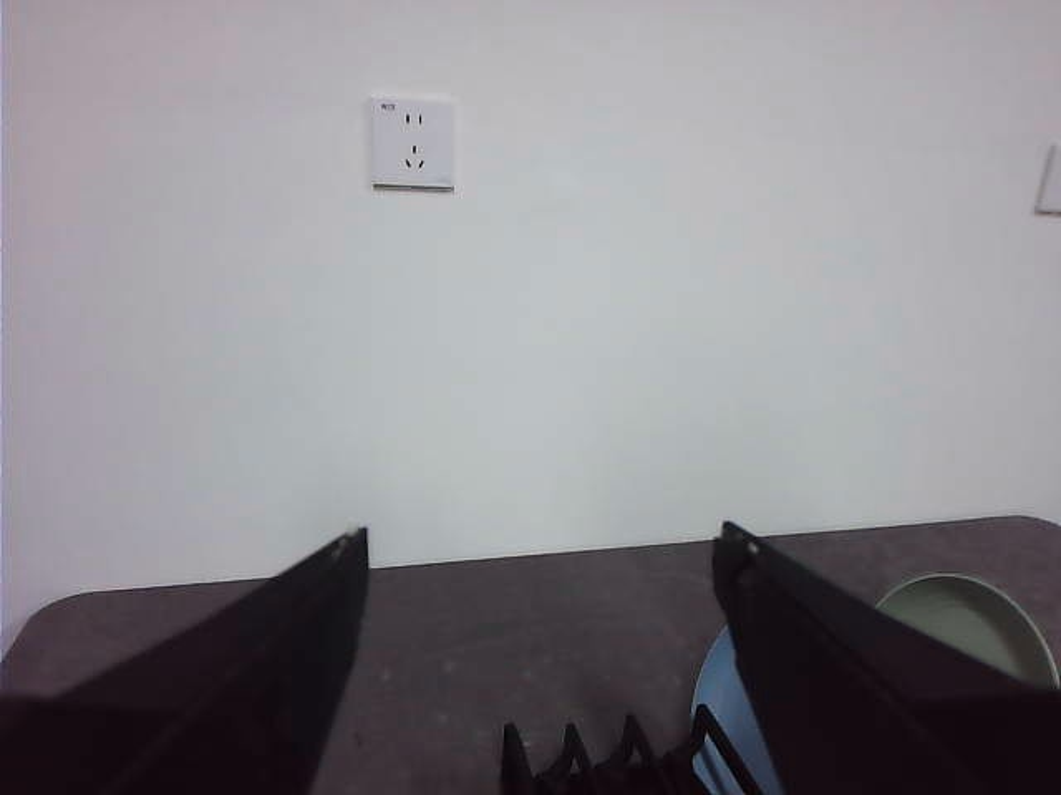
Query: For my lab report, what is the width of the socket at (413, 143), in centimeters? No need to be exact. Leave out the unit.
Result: 9
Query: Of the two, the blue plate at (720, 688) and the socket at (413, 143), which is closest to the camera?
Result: blue plate
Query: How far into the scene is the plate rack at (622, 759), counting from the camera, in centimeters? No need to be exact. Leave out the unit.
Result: 63
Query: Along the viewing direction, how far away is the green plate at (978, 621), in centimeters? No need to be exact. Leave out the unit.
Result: 66
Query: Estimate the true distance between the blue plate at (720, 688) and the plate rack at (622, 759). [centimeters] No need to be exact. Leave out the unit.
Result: 11
